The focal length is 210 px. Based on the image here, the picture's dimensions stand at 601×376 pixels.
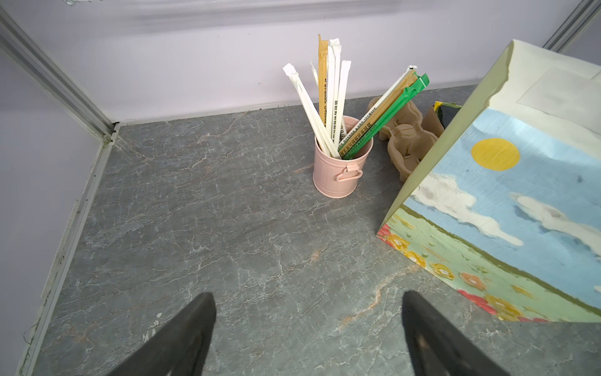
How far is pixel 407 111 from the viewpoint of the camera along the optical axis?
475 millimetres

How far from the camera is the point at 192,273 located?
353 mm

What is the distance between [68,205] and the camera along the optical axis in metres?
0.44

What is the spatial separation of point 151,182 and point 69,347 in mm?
261

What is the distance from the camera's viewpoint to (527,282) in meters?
0.23

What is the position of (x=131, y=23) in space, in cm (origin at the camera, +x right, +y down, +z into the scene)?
(-32.2, -28.3, 39.4)

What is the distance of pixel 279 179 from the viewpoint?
440 mm

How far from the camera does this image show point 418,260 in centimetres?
34.6

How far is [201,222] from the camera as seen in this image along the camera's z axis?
396 mm

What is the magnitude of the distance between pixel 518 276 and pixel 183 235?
48.2 centimetres

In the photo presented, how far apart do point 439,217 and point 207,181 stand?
1.347 ft

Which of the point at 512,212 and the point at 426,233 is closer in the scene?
the point at 512,212

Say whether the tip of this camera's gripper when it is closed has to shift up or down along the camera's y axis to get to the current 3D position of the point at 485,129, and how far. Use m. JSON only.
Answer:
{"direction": "up", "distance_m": 0.091}

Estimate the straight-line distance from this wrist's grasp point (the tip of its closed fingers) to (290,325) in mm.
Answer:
268

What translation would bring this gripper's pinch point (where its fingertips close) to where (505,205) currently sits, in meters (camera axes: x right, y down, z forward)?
(0.179, -0.034, 0.094)

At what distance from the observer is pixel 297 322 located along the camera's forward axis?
31.9cm

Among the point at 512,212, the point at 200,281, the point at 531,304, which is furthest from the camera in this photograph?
the point at 200,281

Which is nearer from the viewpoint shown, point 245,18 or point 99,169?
point 245,18

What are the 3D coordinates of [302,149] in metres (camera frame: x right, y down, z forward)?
(-0.005, -0.076, 0.480)

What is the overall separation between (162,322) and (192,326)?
332 millimetres

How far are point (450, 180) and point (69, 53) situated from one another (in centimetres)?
68.3

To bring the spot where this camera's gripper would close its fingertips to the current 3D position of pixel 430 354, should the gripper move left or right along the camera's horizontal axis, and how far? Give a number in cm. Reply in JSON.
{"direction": "right", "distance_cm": 4.6}

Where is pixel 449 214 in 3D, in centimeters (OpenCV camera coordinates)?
(16.3, 3.0, 23.7)

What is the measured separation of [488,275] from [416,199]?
130 millimetres

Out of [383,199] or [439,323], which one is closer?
[439,323]

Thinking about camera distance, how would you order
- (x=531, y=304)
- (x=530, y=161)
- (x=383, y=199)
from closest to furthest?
(x=530, y=161) < (x=531, y=304) < (x=383, y=199)

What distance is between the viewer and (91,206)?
413 mm
